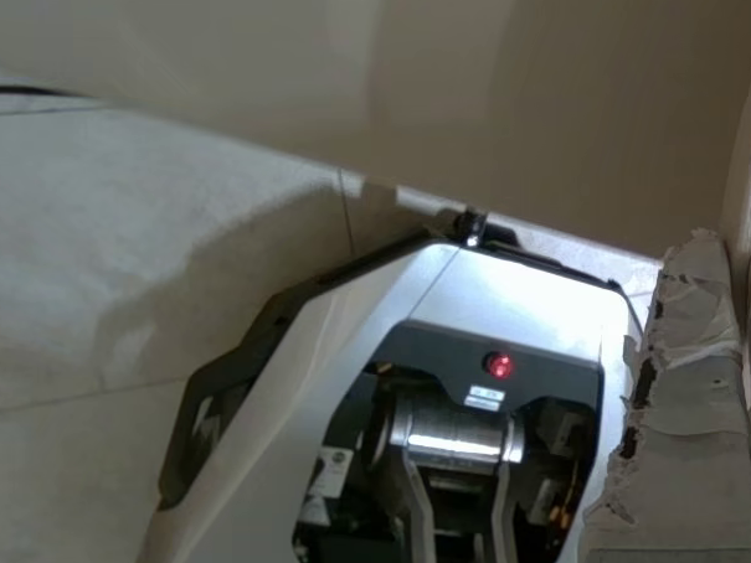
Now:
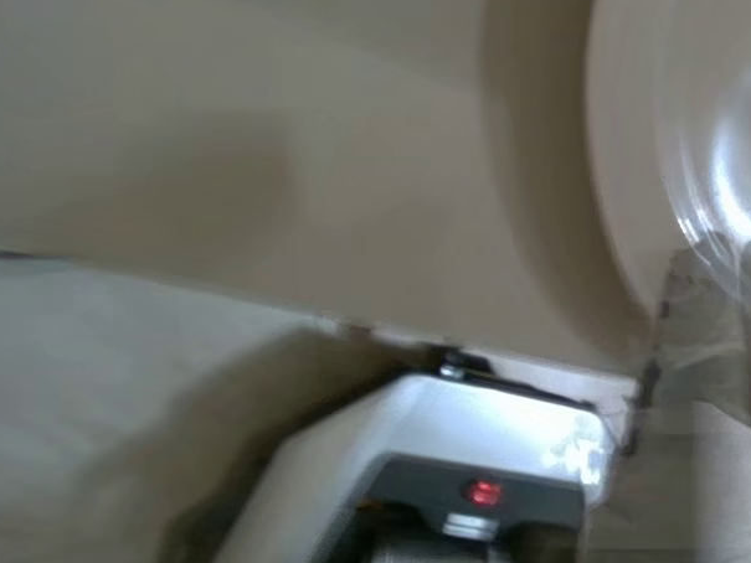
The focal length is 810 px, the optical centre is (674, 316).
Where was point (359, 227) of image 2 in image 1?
[366, 46]
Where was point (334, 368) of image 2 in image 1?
[357, 231]
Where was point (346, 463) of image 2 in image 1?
[368, 327]
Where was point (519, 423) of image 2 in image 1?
[542, 299]
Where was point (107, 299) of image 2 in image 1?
[124, 143]
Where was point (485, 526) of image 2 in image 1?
[505, 399]
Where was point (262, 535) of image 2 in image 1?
[282, 393]
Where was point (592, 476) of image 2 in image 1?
[613, 357]
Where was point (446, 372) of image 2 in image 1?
[471, 242]
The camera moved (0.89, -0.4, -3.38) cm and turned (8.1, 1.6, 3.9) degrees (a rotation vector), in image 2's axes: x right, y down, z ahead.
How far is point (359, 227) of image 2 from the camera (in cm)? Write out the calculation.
Match in image 1: (366, 46)
Lens distortion: small
Corrected for the turn = (366, 46) rotated by (-8.1, -1.6, -3.9) degrees = (337, 187)
Parallax in y = 187 - 227 = -40 px
Pixels from centre = 187 - 316 = -129 px
Depth = (focal length * move down - pixels from centre * move ahead) / parallax = (810 * (-0.4) - (-129) * (-3.38)) / (-40) = (-324 - 436.02) / (-40) = -760.02 / (-40) = 19.0 cm
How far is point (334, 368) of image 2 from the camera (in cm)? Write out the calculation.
Match in image 1: (357, 231)
Lens distortion: small
Corrected for the turn = (357, 231) rotated by (-8.1, -1.6, -3.9) degrees = (330, 368)
Parallax in x = 330 - 334 = -4 px, too small to triangulate
Estimated depth: about 103.8 cm
